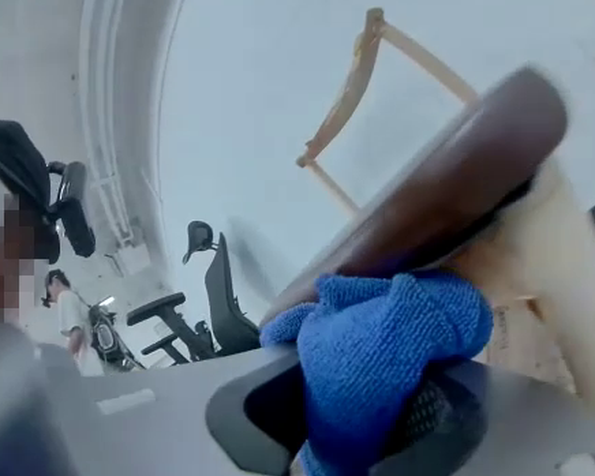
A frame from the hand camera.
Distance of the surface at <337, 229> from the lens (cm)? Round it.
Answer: 74 centimetres
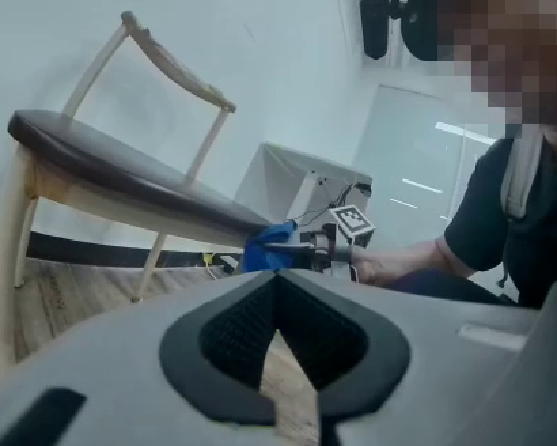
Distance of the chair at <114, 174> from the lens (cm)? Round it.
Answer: 14 centimetres
